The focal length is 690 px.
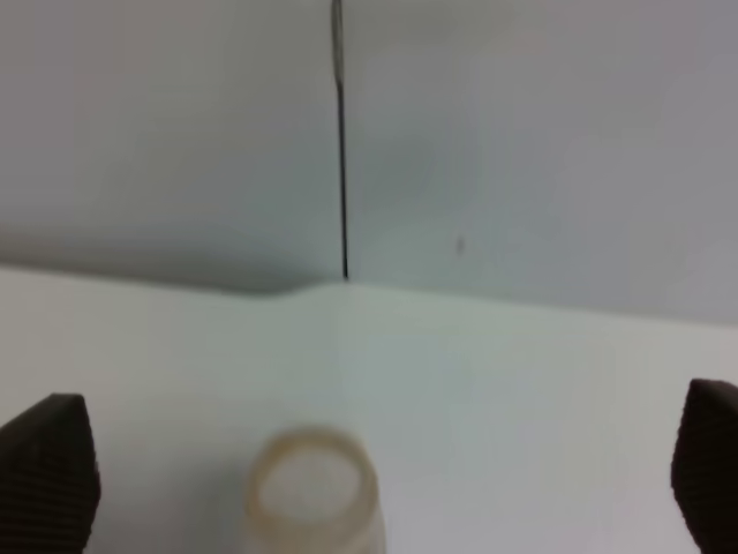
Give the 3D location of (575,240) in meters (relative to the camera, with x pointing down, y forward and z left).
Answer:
(-0.025, 0.436, -0.131)

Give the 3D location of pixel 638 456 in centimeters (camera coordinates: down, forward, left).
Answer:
(9.6, 38.6, -14.9)

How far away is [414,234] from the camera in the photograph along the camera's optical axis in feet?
1.502

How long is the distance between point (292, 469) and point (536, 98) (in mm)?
243

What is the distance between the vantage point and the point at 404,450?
392mm

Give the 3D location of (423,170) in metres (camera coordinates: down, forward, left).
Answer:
(-0.067, 0.421, -0.035)

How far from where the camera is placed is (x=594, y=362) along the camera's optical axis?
43.9 cm

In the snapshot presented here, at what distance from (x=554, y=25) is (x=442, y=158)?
9.5 cm

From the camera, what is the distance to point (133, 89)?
0.428 m

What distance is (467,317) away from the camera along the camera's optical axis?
47.2 centimetres

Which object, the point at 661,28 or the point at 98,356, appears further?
the point at 98,356

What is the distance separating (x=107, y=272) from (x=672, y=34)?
43.3 cm

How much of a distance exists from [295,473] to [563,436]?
152 mm

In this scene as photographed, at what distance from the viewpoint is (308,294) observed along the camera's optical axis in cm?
48.8

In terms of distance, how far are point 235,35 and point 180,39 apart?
1.37 inches

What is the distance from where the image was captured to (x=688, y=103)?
1.176ft

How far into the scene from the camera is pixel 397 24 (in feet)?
1.207

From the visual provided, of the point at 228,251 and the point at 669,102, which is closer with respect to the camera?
the point at 669,102

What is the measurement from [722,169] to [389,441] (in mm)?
236

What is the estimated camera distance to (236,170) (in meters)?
0.450
